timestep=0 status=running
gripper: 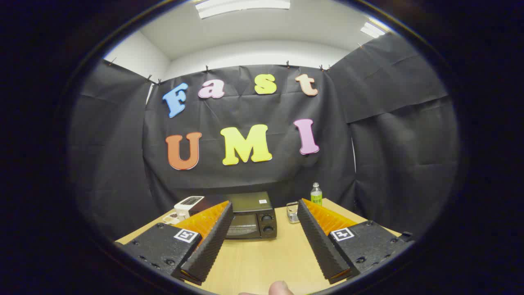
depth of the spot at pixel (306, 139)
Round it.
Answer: 98 cm
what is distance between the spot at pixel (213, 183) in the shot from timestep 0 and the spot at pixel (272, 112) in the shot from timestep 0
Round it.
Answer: 76 cm
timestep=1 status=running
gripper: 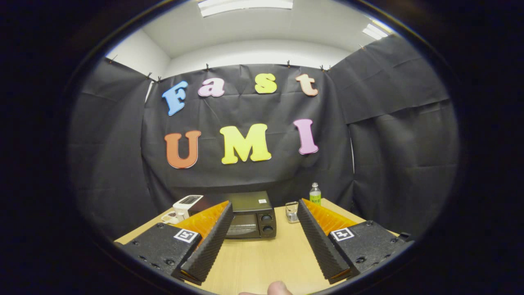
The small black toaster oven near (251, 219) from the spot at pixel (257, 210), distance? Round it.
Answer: 6 cm
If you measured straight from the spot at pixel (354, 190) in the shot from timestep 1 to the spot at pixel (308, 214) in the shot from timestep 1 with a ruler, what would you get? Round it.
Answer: 117 cm
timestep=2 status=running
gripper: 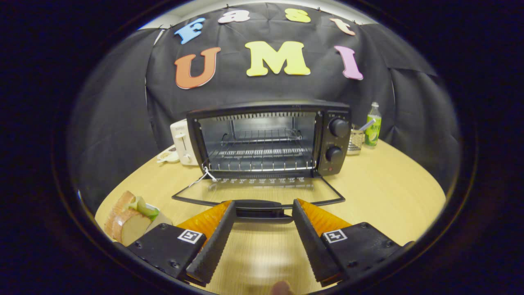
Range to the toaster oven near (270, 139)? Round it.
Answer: 49 cm
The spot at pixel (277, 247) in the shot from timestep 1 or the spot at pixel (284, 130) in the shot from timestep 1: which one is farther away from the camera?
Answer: the spot at pixel (284, 130) in the shot from timestep 1
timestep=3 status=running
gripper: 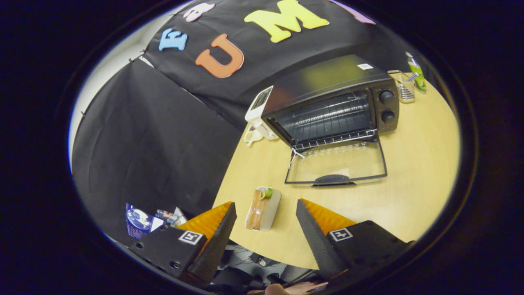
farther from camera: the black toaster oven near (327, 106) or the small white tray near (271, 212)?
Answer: the black toaster oven
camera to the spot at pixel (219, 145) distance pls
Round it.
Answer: 104 cm
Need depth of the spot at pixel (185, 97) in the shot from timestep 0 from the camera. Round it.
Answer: 95 cm
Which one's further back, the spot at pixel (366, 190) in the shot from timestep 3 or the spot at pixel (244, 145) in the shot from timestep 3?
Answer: the spot at pixel (244, 145) in the shot from timestep 3
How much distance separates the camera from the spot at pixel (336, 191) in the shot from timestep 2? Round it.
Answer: 24 cm
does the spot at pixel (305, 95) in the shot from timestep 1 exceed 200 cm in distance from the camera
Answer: no
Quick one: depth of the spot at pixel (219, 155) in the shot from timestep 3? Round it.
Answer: 104 cm
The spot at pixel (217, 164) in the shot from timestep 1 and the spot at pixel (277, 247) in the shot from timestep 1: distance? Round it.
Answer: 71 cm
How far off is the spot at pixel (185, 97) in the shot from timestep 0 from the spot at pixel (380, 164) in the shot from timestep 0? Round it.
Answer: 170 cm
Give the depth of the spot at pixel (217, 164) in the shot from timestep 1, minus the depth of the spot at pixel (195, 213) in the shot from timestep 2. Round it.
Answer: 68 cm
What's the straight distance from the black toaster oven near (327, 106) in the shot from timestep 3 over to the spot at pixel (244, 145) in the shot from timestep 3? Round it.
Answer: 48 cm
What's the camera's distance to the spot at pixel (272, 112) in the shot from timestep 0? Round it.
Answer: 102 cm
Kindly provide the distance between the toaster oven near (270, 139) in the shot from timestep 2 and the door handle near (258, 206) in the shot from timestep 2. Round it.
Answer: 37 cm
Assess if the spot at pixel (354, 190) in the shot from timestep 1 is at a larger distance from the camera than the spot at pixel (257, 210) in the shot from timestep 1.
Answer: yes
